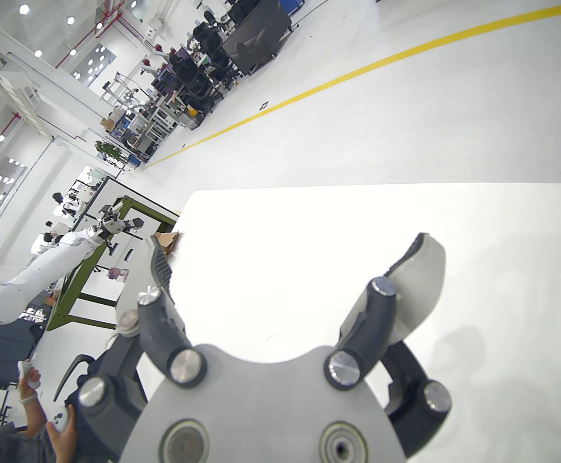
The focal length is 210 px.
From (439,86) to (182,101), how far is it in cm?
392.2

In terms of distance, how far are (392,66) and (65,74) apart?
7310 mm

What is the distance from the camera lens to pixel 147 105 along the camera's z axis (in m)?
4.76

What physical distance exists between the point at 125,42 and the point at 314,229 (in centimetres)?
844.8

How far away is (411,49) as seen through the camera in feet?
4.65

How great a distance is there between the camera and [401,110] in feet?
3.98

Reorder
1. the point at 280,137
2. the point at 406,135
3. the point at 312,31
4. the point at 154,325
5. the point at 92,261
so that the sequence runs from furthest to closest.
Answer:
the point at 312,31, the point at 280,137, the point at 406,135, the point at 92,261, the point at 154,325

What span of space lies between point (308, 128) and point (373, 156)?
0.78m

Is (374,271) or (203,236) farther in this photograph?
(203,236)

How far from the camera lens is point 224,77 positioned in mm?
3767

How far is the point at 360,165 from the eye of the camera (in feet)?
3.97

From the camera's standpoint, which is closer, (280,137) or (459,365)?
(459,365)

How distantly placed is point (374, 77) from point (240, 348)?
6.407 ft

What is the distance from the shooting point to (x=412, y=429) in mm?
52

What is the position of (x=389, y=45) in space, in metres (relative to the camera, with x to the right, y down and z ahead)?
(0.954, -1.437, 1.611)

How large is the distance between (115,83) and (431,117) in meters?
7.12

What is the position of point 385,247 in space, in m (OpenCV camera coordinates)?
(0.160, 0.040, 0.296)

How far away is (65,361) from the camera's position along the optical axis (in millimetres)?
2347

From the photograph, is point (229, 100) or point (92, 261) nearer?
point (92, 261)

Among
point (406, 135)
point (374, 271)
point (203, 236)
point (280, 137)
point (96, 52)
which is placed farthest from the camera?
point (96, 52)

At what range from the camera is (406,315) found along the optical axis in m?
0.07

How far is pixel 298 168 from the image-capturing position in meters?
1.59

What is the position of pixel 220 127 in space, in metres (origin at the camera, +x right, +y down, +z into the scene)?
(-0.874, -1.475, 3.312)
